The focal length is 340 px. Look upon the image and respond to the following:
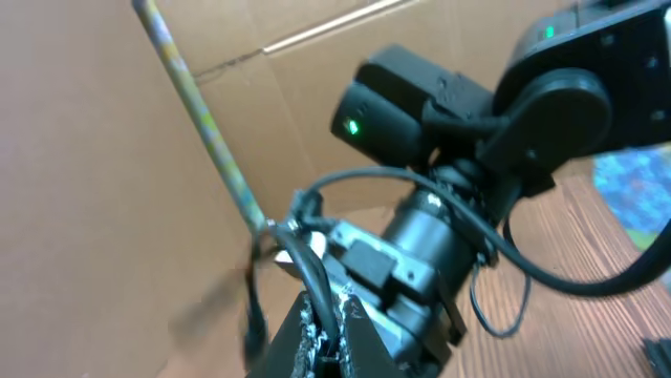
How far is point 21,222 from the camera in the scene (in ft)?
1.61

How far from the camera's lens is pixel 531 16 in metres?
0.59

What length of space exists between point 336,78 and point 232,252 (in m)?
0.50

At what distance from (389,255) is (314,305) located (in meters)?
0.08

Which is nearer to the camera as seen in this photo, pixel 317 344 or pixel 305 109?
pixel 317 344

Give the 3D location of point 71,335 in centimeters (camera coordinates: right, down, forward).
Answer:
(-41.2, 22.7, 52.4)

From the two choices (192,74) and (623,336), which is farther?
(192,74)

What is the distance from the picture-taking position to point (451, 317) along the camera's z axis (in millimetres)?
171

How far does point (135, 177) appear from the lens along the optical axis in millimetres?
659

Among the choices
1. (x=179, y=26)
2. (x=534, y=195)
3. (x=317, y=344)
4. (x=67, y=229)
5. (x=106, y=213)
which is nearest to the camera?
(x=317, y=344)

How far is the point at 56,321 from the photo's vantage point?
1.671 feet

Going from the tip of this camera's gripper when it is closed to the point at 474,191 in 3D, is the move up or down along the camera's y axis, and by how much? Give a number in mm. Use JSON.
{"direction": "up", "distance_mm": 33}

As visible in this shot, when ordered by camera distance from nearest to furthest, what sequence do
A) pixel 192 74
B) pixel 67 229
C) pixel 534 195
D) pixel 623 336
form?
pixel 534 195, pixel 623 336, pixel 67 229, pixel 192 74

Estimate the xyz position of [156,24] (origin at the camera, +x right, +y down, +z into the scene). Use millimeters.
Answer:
(-410, -376, 770)

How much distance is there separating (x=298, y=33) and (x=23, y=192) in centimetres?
54.5

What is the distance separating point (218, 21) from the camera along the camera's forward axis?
74.1 centimetres

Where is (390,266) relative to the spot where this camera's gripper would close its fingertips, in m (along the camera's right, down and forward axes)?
(0.026, 0.002, 0.062)

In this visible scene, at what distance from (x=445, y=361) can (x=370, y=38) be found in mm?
629

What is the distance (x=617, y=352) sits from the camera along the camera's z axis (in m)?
0.39

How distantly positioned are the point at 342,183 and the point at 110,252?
1.676ft

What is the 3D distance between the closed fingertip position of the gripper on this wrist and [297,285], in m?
0.65

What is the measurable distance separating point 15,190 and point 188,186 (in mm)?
312

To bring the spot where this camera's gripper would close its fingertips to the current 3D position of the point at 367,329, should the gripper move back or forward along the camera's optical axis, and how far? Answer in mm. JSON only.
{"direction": "back", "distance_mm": 23}

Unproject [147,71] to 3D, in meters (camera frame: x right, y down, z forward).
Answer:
(-0.403, -0.250, 0.720)

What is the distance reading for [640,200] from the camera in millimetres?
708

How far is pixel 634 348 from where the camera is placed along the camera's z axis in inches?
15.42
